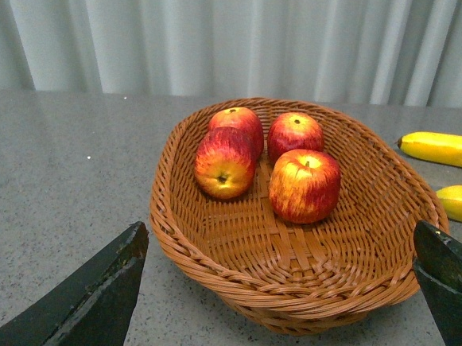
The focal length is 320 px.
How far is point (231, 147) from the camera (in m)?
0.315
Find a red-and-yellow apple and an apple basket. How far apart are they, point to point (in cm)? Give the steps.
Red-and-yellow apple: at (304, 186), depth ≈ 27.8 cm
Apple basket: at (308, 278), depth ≈ 25.4 cm
Difference across the image ≈ 7.2 cm
Depth difference = 27.8 − 25.4 = 2.4 cm
Distance = √(difference across the image² + depth difference²) = √(7.2² + 2.4²) = 7.6 cm
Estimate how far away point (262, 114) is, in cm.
46.5
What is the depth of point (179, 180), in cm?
30.4
